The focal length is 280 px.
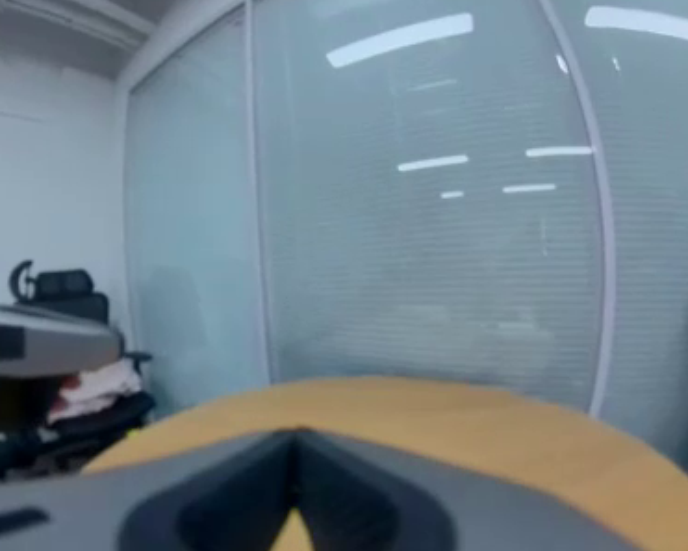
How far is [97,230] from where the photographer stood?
134.5 centimetres

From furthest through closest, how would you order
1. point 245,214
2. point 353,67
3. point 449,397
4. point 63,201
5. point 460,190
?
point 63,201, point 245,214, point 353,67, point 460,190, point 449,397

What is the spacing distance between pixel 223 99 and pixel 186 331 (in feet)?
3.632

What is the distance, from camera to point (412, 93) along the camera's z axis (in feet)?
2.559

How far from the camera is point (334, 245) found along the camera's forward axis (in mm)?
902

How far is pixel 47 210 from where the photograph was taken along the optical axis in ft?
3.502

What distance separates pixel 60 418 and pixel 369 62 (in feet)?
6.188

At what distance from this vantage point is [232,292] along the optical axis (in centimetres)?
107.8

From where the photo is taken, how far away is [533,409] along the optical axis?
1.892ft

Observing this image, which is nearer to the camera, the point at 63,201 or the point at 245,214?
the point at 245,214

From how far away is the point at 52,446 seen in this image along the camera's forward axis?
773 mm

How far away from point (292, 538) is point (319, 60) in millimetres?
1259

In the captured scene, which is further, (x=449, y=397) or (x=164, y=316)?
(x=164, y=316)

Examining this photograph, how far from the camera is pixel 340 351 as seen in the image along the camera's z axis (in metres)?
0.906

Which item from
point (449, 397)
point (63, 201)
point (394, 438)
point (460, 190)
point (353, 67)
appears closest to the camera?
point (394, 438)

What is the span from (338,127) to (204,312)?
3.089ft

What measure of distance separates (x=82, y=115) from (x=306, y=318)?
2.049 meters

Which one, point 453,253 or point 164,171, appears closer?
point 453,253

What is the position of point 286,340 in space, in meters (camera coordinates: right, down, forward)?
(-0.206, 0.237, 0.984)

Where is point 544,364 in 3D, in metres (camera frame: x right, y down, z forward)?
(0.548, 0.226, 0.676)

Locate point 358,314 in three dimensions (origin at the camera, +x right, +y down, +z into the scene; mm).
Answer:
(48, 122, 878)

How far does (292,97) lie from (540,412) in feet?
3.966

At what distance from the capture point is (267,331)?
100.5cm
